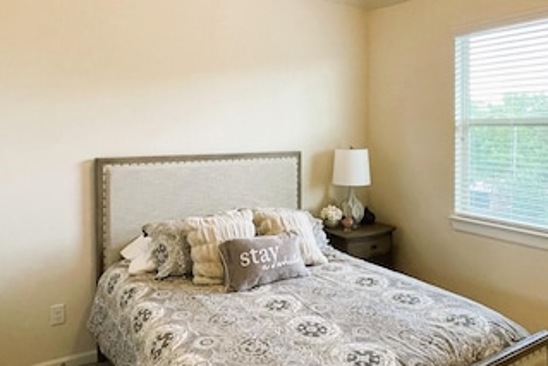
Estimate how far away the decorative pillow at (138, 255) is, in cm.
271.9
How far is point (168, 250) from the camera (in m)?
2.635
